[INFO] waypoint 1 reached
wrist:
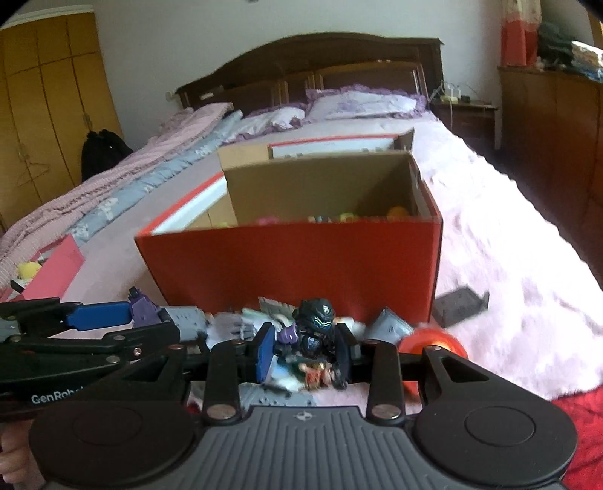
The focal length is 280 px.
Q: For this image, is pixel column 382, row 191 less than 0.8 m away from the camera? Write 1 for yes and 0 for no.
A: 1
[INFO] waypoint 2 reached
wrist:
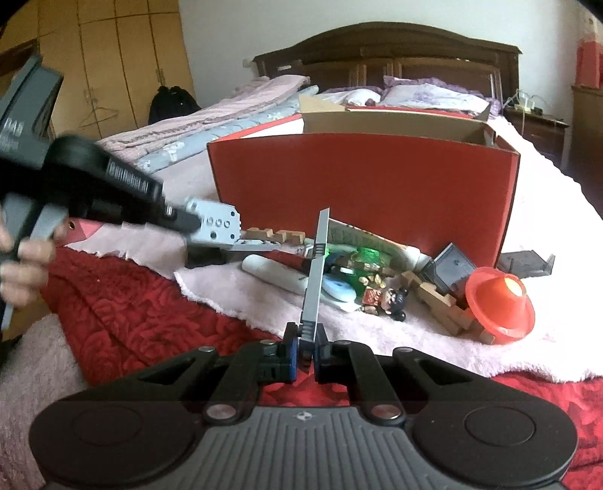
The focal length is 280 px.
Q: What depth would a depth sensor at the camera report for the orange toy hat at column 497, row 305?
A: ~0.17 m.
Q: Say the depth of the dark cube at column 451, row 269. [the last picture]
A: ~0.22 m.
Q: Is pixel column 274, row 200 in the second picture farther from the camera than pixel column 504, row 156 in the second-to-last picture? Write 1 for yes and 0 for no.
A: 0
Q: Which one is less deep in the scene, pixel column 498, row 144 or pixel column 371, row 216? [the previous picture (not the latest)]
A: Pixel column 371, row 216.
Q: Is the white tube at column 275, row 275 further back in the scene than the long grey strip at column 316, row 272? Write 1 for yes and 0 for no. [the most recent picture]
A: 1
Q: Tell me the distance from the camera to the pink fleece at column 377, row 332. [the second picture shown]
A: ~0.20 m.
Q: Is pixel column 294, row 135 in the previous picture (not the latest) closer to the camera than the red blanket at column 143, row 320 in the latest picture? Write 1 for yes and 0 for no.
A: 0
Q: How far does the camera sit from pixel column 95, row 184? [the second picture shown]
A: ~0.12 m.
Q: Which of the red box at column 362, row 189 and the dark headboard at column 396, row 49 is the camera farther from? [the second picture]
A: The dark headboard.
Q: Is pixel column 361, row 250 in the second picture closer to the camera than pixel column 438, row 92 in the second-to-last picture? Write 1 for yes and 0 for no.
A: 1
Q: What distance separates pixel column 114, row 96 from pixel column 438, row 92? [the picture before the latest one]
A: ~3.01 m.
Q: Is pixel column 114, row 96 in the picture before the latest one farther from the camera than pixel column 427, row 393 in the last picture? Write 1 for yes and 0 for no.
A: 1
